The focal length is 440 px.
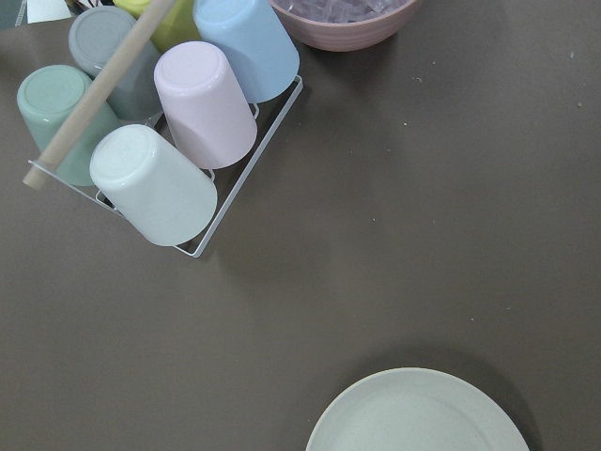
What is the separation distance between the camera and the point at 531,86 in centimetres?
46.9

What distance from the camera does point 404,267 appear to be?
1.436 feet

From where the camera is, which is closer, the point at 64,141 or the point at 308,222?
the point at 64,141

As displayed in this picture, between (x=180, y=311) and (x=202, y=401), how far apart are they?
0.299ft

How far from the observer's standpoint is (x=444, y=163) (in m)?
0.459

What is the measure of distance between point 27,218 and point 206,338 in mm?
251

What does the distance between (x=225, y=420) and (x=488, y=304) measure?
0.276 metres

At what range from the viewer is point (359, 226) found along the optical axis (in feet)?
1.483

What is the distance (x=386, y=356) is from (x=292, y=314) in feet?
0.326

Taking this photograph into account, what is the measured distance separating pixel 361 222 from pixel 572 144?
0.233m

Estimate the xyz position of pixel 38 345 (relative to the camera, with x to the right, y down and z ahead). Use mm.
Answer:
(-274, 123, 456)

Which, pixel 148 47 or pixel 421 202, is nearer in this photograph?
pixel 148 47

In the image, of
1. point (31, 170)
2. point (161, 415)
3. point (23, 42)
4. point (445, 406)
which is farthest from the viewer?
point (23, 42)

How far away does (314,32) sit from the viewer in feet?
1.389

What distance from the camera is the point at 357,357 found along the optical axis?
0.422m

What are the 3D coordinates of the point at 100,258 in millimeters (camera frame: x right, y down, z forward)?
(-216, 33, 472)

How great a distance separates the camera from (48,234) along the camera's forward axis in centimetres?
48.5

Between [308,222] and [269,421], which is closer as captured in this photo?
[269,421]

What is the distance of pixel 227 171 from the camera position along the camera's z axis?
48.0 centimetres

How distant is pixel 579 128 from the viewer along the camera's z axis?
1.488 ft

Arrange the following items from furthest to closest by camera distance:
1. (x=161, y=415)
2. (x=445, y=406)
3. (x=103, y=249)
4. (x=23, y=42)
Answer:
(x=23, y=42)
(x=103, y=249)
(x=161, y=415)
(x=445, y=406)

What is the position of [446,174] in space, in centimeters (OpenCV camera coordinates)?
(15.2, -5.6, 45.6)

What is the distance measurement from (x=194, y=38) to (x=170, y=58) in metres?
0.073
